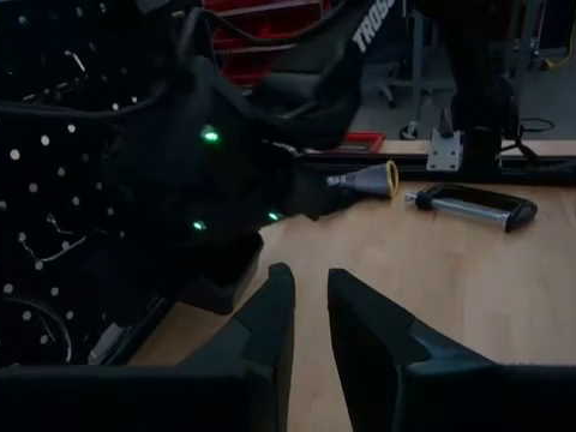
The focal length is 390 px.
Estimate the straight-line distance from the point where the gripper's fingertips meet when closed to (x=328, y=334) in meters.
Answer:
0.343

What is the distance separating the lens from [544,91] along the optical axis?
3.046 metres

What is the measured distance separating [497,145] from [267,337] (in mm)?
670

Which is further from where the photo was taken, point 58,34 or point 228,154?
point 58,34

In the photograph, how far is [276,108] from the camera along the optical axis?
282 millimetres

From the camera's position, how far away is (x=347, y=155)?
0.781 m

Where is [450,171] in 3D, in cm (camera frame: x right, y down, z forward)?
(27.3, -7.6, 66.2)

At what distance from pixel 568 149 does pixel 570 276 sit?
0.320 m

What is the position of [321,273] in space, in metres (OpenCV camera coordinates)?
(0.044, 0.076, 0.521)

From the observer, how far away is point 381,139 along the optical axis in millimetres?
845

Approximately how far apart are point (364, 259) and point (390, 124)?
8.963 ft

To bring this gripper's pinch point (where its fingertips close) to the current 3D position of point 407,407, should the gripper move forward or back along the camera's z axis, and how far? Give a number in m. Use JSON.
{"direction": "back", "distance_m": 0.052}

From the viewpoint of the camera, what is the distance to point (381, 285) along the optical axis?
48.7 centimetres

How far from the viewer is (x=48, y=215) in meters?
0.359

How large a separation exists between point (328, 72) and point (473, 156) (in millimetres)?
457

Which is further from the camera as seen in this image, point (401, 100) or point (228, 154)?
point (401, 100)

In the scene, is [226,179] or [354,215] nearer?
[226,179]

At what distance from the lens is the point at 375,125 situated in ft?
10.139

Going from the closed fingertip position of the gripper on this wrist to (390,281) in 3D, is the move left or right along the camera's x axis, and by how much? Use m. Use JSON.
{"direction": "right", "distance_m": 0.122}

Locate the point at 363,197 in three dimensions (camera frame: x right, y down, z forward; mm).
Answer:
(127, -32, 669)

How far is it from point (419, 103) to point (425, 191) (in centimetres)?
280.0

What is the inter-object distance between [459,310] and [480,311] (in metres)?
0.022

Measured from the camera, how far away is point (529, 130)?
250.6cm

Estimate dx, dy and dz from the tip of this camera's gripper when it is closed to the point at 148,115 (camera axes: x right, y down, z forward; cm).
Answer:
(-9.5, -8.4, 13.4)

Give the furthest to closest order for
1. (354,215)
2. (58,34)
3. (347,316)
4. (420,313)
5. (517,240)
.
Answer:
(354,215), (517,240), (420,313), (58,34), (347,316)

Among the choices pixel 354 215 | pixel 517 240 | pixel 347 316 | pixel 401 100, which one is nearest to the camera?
pixel 347 316

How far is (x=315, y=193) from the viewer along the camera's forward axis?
1.014 feet
